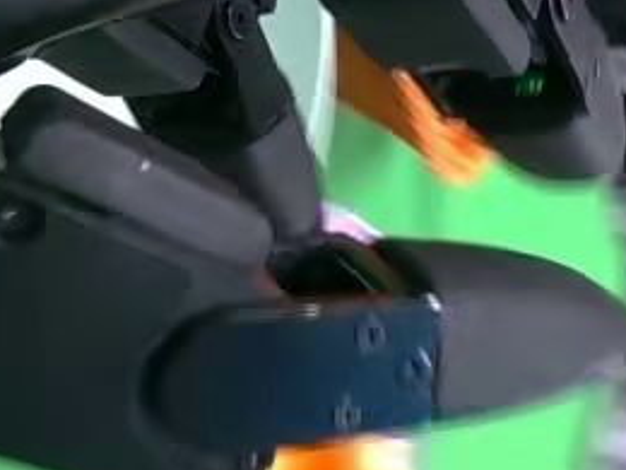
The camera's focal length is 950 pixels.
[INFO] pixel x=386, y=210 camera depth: 55 centimetres.
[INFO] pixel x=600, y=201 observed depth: 84 centimetres.
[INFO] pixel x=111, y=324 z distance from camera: 8 centimetres.
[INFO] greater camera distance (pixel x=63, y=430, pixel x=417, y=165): Pixel x=417, y=165.
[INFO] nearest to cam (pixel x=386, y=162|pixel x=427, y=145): Pixel x=427, y=145.
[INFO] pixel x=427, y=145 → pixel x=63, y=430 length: 39 centimetres.
